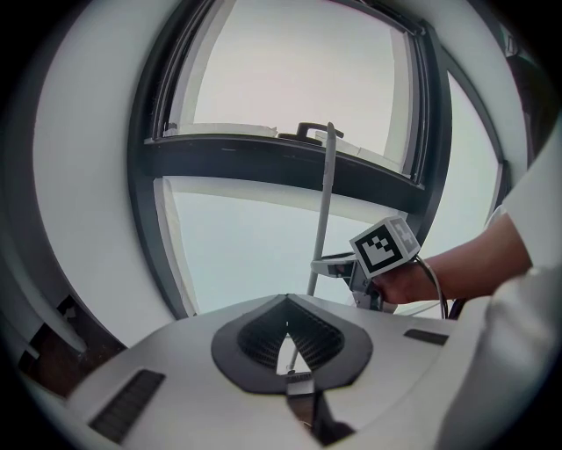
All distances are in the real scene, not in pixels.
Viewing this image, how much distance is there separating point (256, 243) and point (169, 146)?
0.38 meters

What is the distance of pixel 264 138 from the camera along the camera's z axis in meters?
0.27

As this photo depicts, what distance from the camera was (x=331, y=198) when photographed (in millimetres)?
382

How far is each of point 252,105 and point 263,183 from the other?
0.23 m

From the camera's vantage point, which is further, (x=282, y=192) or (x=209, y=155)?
(x=282, y=192)

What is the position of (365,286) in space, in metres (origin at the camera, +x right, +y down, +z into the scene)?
(0.126, 0.090, 0.172)

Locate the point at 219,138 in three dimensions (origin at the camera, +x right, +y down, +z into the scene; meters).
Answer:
(-0.148, -0.207, 0.258)

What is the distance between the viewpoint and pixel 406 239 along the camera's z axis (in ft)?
0.46

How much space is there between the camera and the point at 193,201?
14.37 inches

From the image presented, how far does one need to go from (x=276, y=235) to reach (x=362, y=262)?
0.946 ft

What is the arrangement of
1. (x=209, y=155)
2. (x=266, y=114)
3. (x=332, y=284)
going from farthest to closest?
(x=332, y=284)
(x=266, y=114)
(x=209, y=155)

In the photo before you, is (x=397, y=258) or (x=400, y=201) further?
(x=400, y=201)

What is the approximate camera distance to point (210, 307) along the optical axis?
57.6 cm

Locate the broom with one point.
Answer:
(324, 212)

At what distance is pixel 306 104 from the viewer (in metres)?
0.29

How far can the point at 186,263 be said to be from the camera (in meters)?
0.46

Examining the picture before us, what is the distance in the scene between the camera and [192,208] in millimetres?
374

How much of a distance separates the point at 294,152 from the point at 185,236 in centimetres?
44.8
